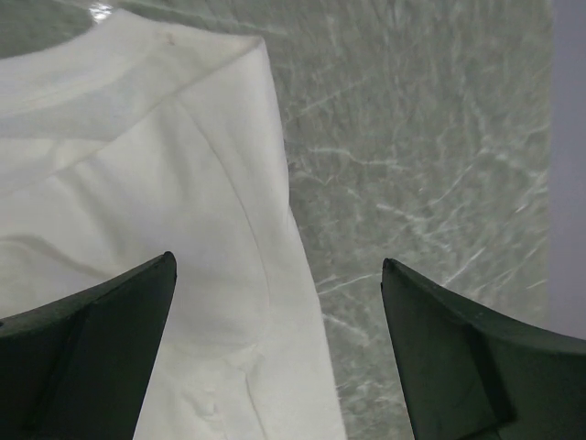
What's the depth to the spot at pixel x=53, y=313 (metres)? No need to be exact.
0.09
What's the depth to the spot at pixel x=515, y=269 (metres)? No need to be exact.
0.56
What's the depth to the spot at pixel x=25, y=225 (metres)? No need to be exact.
0.22
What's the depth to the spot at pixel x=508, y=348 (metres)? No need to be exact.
0.06
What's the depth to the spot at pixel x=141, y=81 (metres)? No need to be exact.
0.24
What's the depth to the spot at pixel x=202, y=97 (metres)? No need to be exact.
0.26
